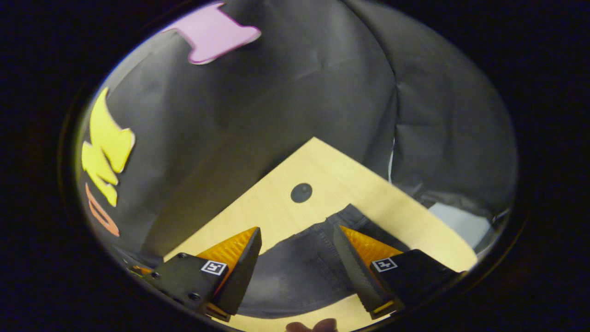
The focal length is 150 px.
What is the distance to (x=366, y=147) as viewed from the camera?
0.540 m

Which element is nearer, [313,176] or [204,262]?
[204,262]

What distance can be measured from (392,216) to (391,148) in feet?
1.752

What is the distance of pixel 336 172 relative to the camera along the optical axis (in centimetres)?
33.8

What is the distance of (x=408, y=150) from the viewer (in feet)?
1.780

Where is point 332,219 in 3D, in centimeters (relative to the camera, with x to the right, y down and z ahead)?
(7.1, 10.8, 26.1)

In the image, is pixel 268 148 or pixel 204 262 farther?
pixel 268 148

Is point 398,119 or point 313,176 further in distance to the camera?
point 398,119

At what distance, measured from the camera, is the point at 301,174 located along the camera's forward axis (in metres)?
0.387

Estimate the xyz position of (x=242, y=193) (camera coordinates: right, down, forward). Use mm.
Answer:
(-179, 92, 469)

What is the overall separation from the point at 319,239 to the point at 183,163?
39.4 cm

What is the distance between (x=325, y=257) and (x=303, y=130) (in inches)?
14.89

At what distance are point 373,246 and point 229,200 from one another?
468 millimetres

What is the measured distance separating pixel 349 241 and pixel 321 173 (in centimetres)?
25.9

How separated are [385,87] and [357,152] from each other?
1.058 feet

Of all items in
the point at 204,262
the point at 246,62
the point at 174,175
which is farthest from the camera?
the point at 174,175

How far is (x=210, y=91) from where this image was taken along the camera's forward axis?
10.02 inches

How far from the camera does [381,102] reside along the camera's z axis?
1.395 feet

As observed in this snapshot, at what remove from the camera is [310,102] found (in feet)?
1.240

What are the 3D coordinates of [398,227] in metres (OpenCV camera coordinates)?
(0.178, 0.113, 0.190)

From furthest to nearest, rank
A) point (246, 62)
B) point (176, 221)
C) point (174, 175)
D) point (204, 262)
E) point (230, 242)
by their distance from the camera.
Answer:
point (176, 221)
point (174, 175)
point (246, 62)
point (230, 242)
point (204, 262)

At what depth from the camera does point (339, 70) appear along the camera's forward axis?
331 mm

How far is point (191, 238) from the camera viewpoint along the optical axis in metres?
0.452
